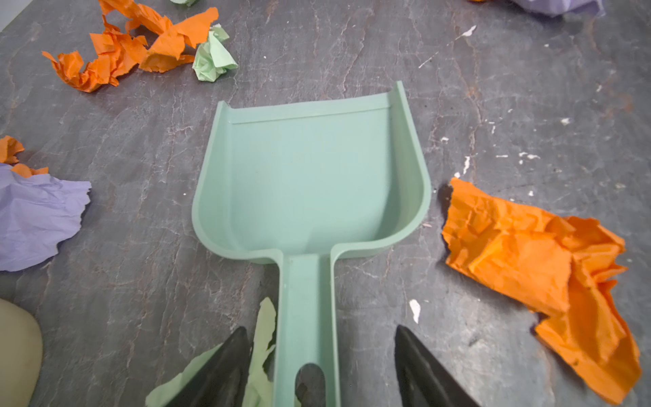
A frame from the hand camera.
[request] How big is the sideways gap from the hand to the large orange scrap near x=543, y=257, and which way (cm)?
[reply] Right: 11.4 cm.
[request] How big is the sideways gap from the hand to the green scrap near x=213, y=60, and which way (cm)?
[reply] Left: 8.9 cm.
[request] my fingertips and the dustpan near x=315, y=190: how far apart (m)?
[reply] 0.090 m.
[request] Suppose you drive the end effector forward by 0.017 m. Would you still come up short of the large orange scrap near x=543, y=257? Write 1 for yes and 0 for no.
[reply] 1
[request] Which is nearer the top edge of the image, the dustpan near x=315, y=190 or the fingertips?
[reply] The dustpan near x=315, y=190.
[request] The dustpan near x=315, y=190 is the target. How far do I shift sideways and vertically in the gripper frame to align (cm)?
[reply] Left: 0.3 cm, up: 2.6 cm.
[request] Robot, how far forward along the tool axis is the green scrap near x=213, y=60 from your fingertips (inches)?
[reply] 6.4 in.
